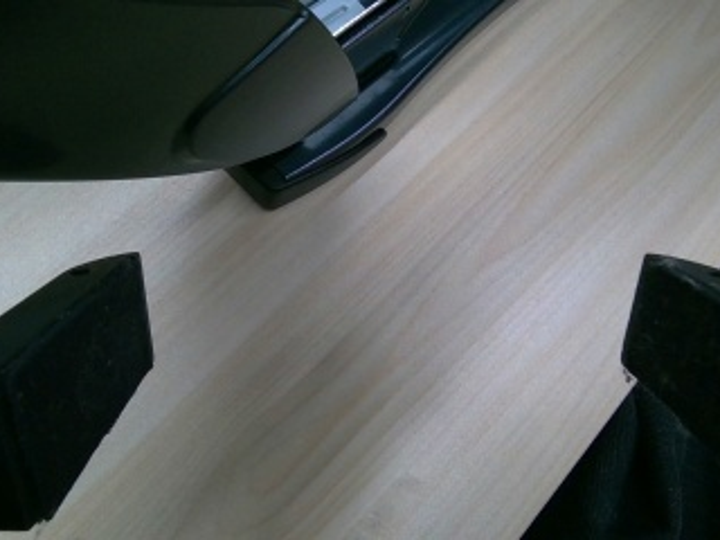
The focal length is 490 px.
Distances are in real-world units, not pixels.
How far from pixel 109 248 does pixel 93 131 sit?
0.309 feet

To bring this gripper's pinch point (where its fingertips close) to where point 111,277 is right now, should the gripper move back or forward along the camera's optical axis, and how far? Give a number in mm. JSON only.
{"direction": "back", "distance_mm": 30}

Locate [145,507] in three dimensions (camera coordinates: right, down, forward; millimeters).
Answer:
(-63, 70, 142)

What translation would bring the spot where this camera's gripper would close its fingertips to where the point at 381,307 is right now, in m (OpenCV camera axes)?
(-0.001, 0.010, 0.054)

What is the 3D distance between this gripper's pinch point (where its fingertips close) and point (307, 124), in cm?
5.0

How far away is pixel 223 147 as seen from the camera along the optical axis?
10.4 cm

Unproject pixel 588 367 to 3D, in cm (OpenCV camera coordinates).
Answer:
(8.1, 3.5, 17.3)

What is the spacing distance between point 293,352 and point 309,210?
4.8 centimetres

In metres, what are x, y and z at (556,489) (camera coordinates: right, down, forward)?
(0.066, 0.073, 0.163)

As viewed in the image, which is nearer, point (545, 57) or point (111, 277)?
point (111, 277)

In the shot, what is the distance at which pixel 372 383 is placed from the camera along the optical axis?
16.0cm

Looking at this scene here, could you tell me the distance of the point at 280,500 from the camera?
14.8 centimetres

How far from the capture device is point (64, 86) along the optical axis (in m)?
0.061

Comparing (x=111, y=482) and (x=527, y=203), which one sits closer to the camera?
(x=111, y=482)

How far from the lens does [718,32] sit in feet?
0.704

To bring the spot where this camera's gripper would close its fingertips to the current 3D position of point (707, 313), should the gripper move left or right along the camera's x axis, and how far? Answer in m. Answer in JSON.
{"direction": "right", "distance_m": 0.045}

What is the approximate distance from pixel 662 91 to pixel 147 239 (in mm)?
210

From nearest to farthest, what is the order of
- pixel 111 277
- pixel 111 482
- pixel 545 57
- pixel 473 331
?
pixel 111 277
pixel 111 482
pixel 473 331
pixel 545 57

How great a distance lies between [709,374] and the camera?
0.247 ft

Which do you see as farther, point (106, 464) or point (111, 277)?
point (106, 464)

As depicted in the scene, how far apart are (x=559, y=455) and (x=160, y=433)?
0.424 feet

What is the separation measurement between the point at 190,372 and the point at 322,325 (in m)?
0.044

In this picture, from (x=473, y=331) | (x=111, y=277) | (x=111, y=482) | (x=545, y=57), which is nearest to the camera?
(x=111, y=277)

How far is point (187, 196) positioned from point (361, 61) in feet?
0.235

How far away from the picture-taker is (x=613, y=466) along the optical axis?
6.82 inches

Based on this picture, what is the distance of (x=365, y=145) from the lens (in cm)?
17.1

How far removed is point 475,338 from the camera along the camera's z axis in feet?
0.552
